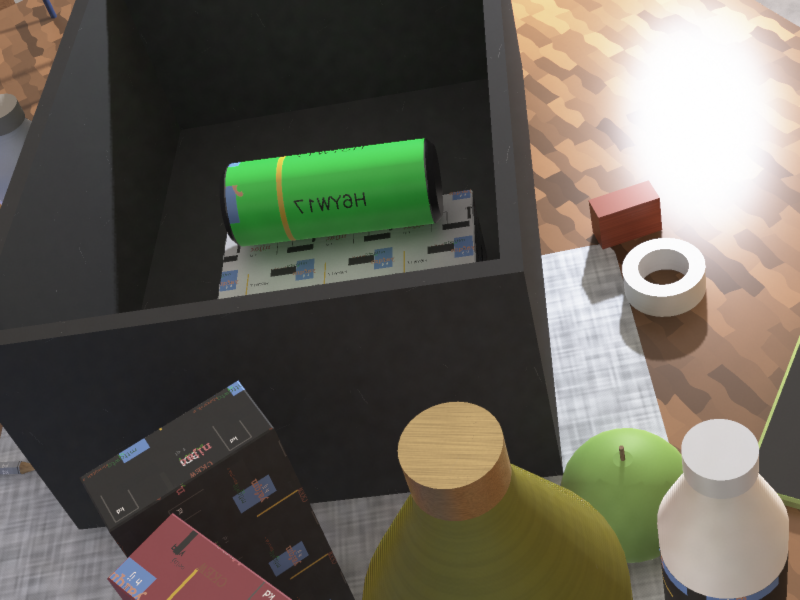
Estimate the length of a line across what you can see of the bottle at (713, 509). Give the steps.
Physical span ≈ 5.2 cm
Endpoints: (659, 509), (785, 509)
Span in the image = 785 - 659 = 126 px
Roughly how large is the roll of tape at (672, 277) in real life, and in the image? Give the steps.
Physical span ≈ 5.1 cm
Endpoints: (623, 277), (705, 277)
Span in the image = 705 - 623 = 82 px
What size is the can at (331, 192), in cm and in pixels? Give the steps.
Physical span ≈ 13.6 cm
Endpoints: (221, 207), (440, 179)
Span in the image = sqrt((440 - 221)^2 + (207 - 179)^2) = 221 px
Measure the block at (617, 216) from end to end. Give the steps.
Physical span ≈ 4.6 cm
Endpoints: (592, 225), (659, 203)
Span in the image = sqrt((659 - 592)^2 + (225 - 203)^2) = 71 px
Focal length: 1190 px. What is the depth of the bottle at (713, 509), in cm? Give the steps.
Distance from the camera = focal length * physical span / span in the image = 1190 * 5.2 / 126 = 49.1 cm
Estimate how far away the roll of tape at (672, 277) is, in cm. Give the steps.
Distance from the camera = focal length * physical span / span in the image = 1190 * 5.1 / 82 = 74.0 cm
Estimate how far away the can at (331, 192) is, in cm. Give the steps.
Distance from the camera = focal length * physical span / span in the image = 1190 * 13.6 / 221 = 73.2 cm
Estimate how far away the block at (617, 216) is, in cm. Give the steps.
Distance from the camera = focal length * physical span / span in the image = 1190 * 4.6 / 71 = 77.1 cm
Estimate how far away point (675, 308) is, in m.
0.751
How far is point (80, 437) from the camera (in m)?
0.670
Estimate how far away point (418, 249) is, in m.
0.745
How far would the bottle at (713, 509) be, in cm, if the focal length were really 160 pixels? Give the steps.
Distance from the camera = focal length * physical span / span in the image = 160 * 5.2 / 126 = 6.6 cm
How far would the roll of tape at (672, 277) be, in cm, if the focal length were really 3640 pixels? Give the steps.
Distance from the camera = focal length * physical span / span in the image = 3640 * 5.1 / 82 = 226.4 cm
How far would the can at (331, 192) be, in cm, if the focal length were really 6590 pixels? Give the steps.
Distance from the camera = focal length * physical span / span in the image = 6590 * 13.6 / 221 = 405.5 cm
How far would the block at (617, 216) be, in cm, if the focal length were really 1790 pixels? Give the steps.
Distance from the camera = focal length * physical span / span in the image = 1790 * 4.6 / 71 = 116.0 cm
